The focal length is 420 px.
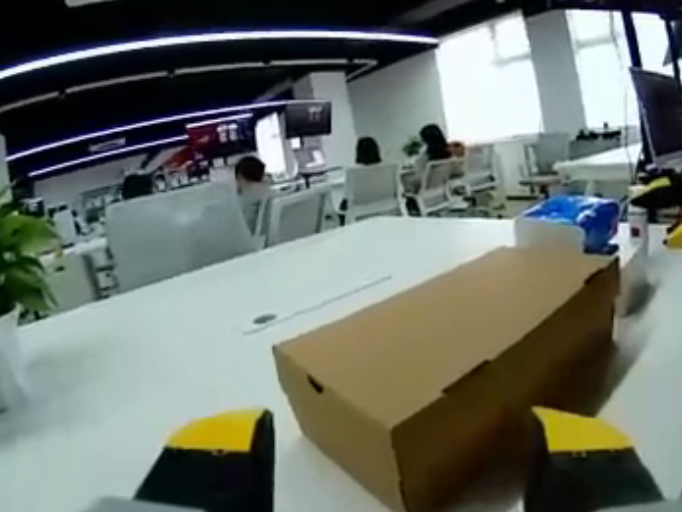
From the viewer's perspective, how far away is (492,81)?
5017 millimetres

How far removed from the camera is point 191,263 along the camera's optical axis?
3.956ft

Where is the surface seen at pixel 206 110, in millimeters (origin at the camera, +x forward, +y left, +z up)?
(5722, 2069, 2138)

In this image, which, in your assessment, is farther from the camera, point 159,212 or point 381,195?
point 381,195

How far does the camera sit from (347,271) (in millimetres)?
856

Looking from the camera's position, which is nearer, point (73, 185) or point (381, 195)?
point (381, 195)

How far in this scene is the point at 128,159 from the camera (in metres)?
5.346

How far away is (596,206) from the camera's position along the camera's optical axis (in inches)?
18.12

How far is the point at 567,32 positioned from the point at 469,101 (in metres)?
1.786

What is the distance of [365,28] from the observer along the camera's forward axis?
4577 mm

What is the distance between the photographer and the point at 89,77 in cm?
393.9

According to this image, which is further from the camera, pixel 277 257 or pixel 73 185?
pixel 73 185

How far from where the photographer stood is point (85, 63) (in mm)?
3563

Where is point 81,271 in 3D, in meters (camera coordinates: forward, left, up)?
(2.753, 2.035, -0.146)

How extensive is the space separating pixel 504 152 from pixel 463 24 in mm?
2018

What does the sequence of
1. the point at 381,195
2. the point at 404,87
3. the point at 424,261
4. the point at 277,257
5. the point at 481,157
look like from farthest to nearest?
the point at 404,87, the point at 481,157, the point at 381,195, the point at 277,257, the point at 424,261

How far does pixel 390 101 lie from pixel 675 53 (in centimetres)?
489.5

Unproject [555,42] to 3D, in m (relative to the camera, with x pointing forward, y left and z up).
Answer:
(4.130, -2.623, 2.670)

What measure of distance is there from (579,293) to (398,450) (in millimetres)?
204

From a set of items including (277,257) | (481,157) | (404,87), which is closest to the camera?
(277,257)

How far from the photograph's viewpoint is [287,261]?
1071 mm

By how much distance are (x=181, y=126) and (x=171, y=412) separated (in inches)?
244.24

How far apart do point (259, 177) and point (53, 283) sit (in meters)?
1.803
